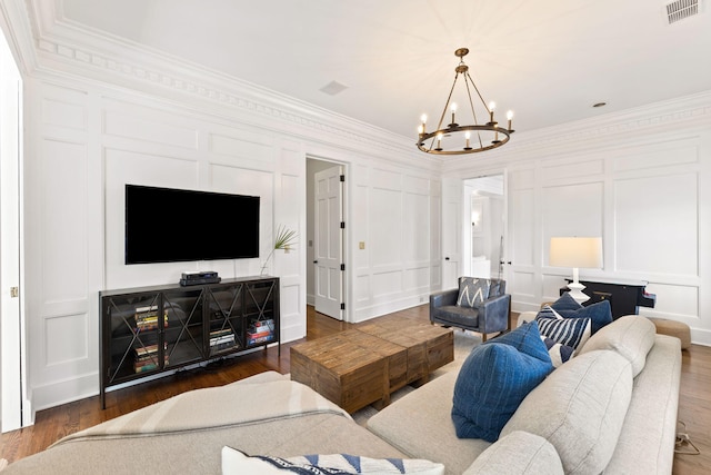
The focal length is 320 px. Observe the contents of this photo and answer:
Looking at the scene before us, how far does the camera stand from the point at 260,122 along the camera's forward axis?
3588 millimetres

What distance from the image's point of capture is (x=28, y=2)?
6.50 ft

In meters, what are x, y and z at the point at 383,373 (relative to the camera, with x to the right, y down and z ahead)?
(0.21, 0.98, 2.34)

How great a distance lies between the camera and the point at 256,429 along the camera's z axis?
46.8 inches

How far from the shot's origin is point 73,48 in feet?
8.16

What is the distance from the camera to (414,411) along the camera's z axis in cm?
150

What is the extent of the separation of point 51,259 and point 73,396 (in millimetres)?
1100

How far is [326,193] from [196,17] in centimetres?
299

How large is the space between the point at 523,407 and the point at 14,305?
10.1 ft

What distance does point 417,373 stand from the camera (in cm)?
262

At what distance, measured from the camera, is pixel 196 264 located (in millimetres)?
3166

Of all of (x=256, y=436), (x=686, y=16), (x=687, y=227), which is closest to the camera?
(x=256, y=436)

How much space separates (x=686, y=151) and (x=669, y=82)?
101 cm

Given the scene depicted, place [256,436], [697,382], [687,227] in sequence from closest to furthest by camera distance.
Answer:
1. [256,436]
2. [697,382]
3. [687,227]

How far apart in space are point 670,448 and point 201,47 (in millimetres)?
3673

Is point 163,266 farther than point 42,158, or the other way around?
point 163,266

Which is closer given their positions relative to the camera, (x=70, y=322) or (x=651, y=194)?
(x=70, y=322)

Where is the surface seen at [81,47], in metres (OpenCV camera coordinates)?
(-2.13, -1.47, 2.51)

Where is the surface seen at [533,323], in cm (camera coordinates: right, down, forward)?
(84, 40, 153)

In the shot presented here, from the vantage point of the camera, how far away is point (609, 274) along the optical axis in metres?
4.34

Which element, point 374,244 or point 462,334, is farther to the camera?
point 374,244

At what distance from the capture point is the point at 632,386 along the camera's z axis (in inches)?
55.4

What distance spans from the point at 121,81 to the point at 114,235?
130cm
